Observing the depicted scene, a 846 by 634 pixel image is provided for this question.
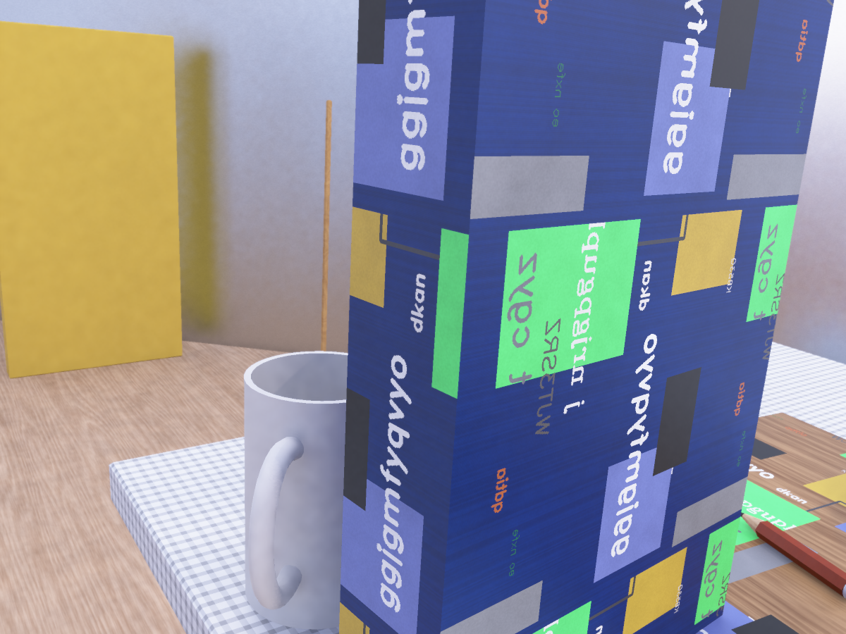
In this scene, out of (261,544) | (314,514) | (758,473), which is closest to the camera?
(261,544)

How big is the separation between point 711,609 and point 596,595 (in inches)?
4.07

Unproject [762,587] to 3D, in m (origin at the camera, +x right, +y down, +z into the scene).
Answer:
(0.172, 0.137, 0.403)

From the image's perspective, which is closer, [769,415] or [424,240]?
[424,240]

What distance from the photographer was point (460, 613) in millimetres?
247

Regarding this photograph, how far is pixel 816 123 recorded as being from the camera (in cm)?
245.1

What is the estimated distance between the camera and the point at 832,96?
7.954 feet

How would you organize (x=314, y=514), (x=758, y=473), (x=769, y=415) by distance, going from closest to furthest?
(x=314, y=514)
(x=758, y=473)
(x=769, y=415)

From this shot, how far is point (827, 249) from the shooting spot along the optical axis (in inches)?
99.97

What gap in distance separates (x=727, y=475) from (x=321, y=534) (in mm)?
177

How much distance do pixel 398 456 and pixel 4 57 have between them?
252.5cm

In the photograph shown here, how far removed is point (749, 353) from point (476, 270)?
170mm

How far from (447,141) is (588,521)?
0.147 metres

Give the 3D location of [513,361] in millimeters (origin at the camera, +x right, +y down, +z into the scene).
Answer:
(27, 13, 234)

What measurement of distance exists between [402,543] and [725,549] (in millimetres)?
184

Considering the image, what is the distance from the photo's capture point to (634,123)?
0.244 m

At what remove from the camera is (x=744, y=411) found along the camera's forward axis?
340 millimetres

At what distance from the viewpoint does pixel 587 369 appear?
25.9cm

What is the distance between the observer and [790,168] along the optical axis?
0.314 m

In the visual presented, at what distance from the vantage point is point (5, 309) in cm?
248.9

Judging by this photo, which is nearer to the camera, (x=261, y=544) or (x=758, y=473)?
(x=261, y=544)

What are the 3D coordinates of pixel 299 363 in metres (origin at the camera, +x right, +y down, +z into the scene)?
(-0.060, 0.023, 0.388)

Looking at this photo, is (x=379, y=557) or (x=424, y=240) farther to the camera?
(x=379, y=557)
